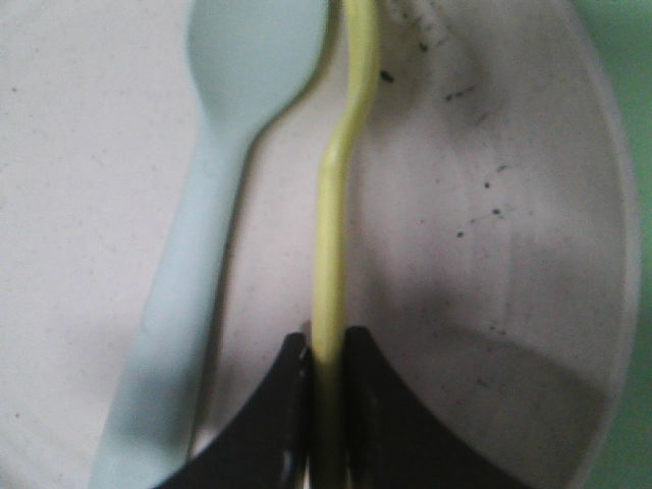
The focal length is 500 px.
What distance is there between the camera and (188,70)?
4.84 inches

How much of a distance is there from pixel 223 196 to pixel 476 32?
0.229 feet

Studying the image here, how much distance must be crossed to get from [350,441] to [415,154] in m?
0.073

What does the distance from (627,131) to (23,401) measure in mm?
164

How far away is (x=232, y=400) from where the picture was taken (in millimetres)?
125

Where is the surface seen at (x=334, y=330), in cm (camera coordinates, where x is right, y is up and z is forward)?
(0.3, -2.1, 10.6)

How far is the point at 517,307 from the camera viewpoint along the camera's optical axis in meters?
0.117

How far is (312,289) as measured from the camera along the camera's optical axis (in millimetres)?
124

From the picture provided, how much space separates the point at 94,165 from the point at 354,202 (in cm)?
6.6

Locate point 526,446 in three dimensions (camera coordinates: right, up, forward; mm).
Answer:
(45, -48, 113)

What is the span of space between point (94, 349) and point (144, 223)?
0.035m

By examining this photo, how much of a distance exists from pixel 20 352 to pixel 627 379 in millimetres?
151

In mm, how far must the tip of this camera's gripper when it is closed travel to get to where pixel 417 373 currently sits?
22

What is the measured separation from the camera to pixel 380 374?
0.091 metres

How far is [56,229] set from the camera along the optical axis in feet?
0.423

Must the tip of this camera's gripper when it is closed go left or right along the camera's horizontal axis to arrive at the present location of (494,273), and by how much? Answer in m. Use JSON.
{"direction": "right", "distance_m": 0.038}

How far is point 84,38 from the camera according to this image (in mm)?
127

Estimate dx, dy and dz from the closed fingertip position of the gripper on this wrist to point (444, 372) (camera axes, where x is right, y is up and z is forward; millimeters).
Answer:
(27, -2, 7)

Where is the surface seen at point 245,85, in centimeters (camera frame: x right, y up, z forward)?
(-1.8, 3.4, 11.7)

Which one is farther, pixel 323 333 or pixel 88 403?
pixel 88 403

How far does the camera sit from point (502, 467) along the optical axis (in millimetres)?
112

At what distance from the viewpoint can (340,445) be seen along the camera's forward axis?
0.323 feet

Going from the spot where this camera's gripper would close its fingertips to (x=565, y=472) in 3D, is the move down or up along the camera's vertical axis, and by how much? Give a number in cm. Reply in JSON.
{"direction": "down", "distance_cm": 2.1}
